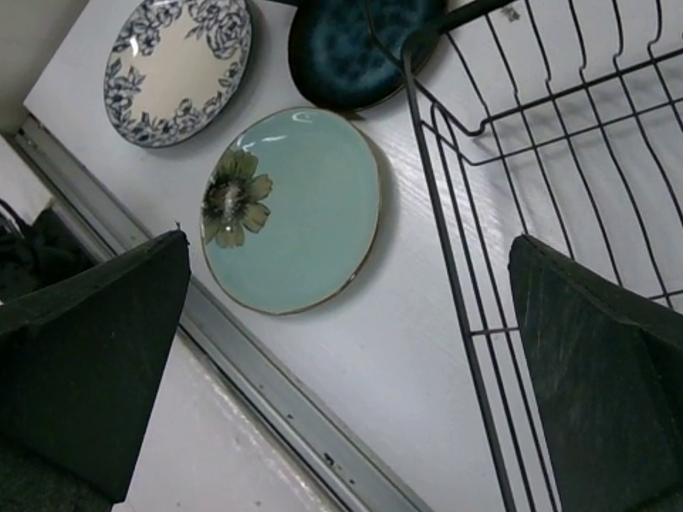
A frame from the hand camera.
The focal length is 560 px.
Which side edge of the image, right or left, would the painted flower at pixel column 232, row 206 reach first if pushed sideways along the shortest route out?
Left.
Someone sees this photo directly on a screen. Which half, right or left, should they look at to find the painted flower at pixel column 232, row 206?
Left.
